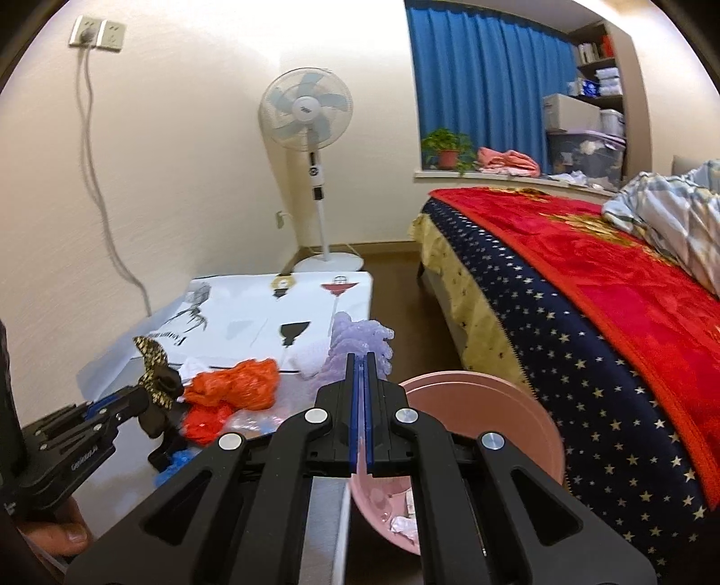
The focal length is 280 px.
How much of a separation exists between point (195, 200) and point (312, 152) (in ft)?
2.537

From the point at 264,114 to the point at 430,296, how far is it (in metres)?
1.183

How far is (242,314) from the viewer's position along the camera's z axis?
537 millimetres

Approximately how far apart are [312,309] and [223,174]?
2.159 feet

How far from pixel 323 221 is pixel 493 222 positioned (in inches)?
40.65

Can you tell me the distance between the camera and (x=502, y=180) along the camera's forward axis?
1.454 meters

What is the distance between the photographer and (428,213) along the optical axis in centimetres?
103.7

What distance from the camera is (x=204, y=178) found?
701mm

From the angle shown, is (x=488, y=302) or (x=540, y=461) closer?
(x=540, y=461)

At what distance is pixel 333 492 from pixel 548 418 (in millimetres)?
260

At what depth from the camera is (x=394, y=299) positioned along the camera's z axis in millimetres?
1288

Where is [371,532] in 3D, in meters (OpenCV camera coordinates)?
(0.011, 0.225, 0.192)

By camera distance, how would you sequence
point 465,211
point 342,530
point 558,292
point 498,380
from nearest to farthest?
point 342,530
point 558,292
point 498,380
point 465,211

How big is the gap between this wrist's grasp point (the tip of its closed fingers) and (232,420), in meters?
0.242

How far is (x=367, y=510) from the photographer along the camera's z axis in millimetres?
201

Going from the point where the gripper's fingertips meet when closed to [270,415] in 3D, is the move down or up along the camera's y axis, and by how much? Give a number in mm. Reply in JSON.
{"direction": "down", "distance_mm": 111}

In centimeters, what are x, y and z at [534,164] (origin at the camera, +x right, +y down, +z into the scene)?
(115.5, -86.5, 140.3)

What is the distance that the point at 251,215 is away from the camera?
106.3 cm

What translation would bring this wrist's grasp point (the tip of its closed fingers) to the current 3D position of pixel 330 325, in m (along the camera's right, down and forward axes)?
(-0.051, 0.014, 0.341)

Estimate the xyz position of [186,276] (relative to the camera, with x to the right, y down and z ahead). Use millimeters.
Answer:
(-469, -52, 646)

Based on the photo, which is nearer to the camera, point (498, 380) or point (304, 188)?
point (498, 380)

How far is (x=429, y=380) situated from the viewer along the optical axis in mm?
353

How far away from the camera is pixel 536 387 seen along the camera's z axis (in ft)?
0.955

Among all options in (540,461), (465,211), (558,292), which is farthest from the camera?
(465,211)

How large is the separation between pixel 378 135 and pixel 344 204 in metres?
0.459

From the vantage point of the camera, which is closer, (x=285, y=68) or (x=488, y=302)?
(x=488, y=302)

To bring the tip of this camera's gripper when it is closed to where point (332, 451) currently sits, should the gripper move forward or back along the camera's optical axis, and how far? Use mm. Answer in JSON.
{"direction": "back", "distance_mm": 61}
